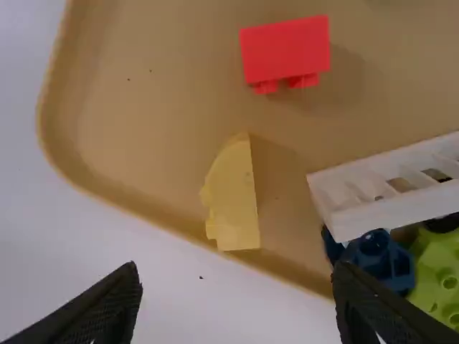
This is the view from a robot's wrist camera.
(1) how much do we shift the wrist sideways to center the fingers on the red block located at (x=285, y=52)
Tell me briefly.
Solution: Looks like 1.9 centimeters right.
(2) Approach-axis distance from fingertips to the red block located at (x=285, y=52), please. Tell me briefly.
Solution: Roughly 4.5 centimeters.
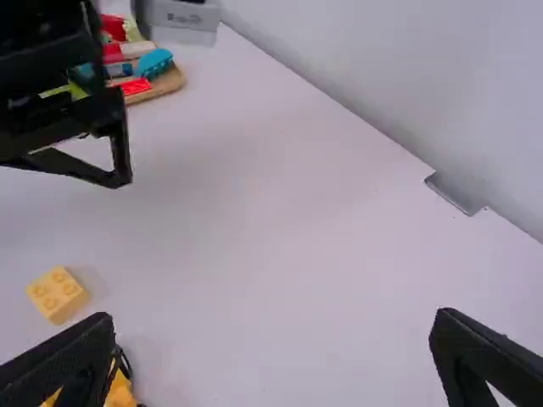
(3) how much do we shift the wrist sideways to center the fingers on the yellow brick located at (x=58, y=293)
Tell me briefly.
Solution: Looks like 17.3 centimeters left.
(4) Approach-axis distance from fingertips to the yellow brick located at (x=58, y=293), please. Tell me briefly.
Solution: Roughly 13.7 centimeters.
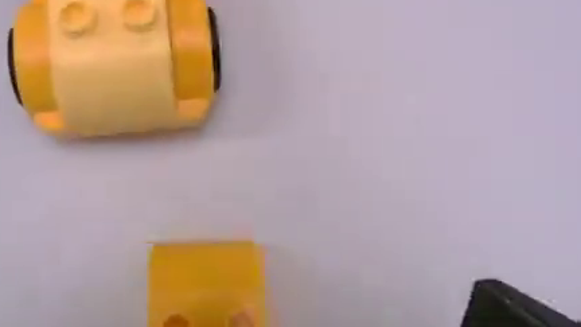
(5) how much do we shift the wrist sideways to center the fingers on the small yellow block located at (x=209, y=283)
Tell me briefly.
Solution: Looks like 0.2 centimeters left.
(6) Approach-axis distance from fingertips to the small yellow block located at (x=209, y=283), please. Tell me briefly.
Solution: Roughly 3.4 centimeters.
